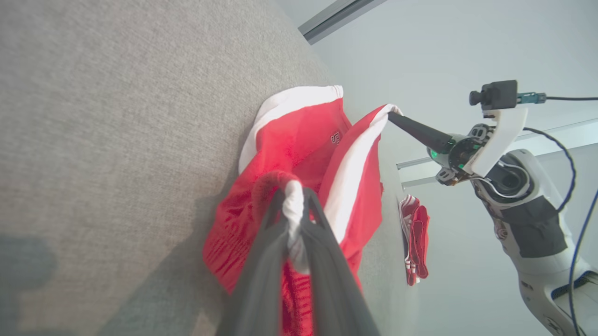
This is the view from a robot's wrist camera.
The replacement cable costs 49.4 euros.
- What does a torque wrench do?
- It tightens a bolt or nut to a set torque.
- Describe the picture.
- Two robot grippers handle a red-and-white cloth on a grey surface, with another red-and-white cloth lying farther back.
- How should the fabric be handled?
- Grip it gently by the edges and lift slowly so it doesn't snag or bunch up.
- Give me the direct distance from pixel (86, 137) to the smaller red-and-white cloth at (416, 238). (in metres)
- approximately 0.533 m
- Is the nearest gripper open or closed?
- It looks closed, pinching a bit of white fabric.
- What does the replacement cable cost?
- 49.4 euros
